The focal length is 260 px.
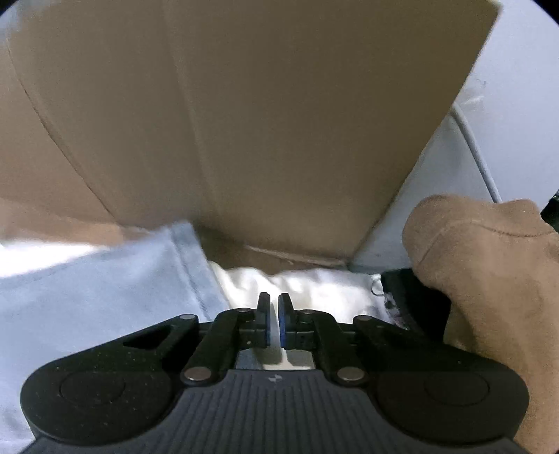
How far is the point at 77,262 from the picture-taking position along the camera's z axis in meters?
0.18

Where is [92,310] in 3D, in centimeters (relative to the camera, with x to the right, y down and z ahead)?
(-14.1, 5.6, 15.7)

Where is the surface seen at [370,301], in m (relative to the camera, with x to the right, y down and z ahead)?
(0.068, 0.046, 0.175)

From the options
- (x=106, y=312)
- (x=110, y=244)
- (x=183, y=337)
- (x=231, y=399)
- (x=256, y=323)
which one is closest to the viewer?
(x=231, y=399)

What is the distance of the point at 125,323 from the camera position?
156 millimetres

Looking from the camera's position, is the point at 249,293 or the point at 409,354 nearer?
the point at 409,354

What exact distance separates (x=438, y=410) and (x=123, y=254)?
21.3 cm

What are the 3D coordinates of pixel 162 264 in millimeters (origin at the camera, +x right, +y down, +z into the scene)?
(-83, 20, 177)

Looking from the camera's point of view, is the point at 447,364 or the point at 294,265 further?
the point at 294,265

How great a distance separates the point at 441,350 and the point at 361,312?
11.2 cm

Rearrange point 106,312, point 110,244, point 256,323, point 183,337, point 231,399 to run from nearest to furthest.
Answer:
point 231,399, point 183,337, point 256,323, point 106,312, point 110,244

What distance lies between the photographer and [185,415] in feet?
0.14

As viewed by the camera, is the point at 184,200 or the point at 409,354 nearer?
the point at 409,354

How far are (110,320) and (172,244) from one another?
7.6cm

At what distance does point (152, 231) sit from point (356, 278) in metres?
0.17

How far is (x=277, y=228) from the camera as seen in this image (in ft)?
0.58

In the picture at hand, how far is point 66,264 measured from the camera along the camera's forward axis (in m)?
0.17

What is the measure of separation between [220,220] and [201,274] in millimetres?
40

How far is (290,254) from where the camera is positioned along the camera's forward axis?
0.20 metres

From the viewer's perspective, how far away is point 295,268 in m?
0.19

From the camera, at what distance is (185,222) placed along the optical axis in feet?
0.61

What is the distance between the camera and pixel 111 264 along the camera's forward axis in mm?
176

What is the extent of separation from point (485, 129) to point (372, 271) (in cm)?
14.2
